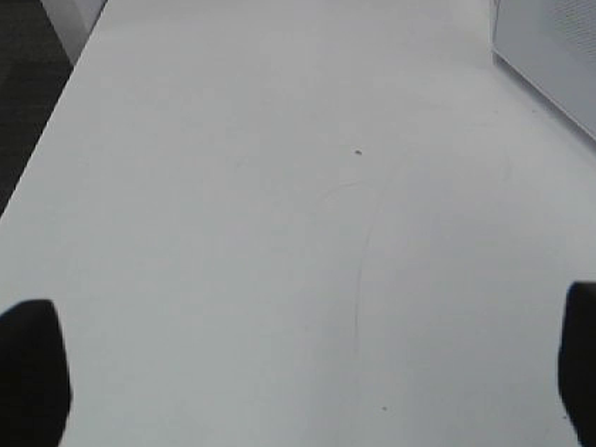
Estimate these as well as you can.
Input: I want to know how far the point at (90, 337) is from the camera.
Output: 423 mm
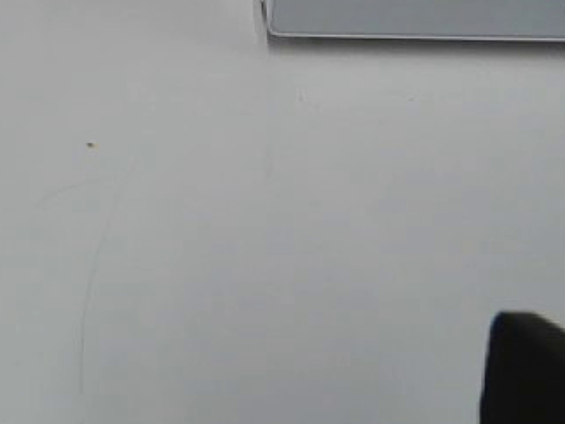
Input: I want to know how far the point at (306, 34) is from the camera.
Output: 524 mm
